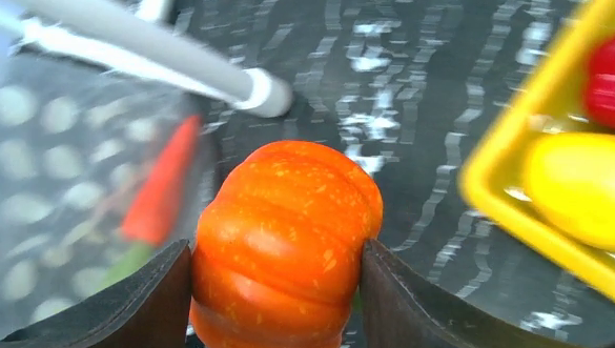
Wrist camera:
what is distance of pixel column 216, row 271 to the camera
Use a full sentence. Relative to the camera, pixel column 216, row 271 sits at a depth of 12.7 cm.
What depth does the camera see pixel column 455, row 109 at? Use a full sentence. The estimated depth of pixel column 455, row 109 from the camera is 33.5 cm.
Of the two, pixel column 355, row 21 and pixel column 594, row 56, which one is farther back? Use a full sentence. Of pixel column 355, row 21 and pixel column 594, row 56, the camera is farther from pixel column 355, row 21.
What is the direct line distance between pixel column 570, row 290 and pixel column 216, row 271? Use a full sentence. From pixel column 570, row 290 to pixel column 216, row 271 it is 25.1 cm.
What is the depth value of pixel column 570, row 290? Use a full sentence. From the lens, pixel column 570, row 290 is about 28.7 cm away.
Compute the depth of pixel column 559, row 250 in camera coordinates. Use a full sentence. Measured from the camera, pixel column 559, row 250 is 23.9 cm away.
i need the depth for pixel column 572, row 138
Tell me briefly. The scene depth at pixel column 572, row 138 is 25.4 cm.
Now find how far pixel column 455, row 109 is from pixel column 594, row 56. Use a full sentence. The segment joining pixel column 594, row 56 and pixel column 455, row 109 has a length of 9.6 cm.
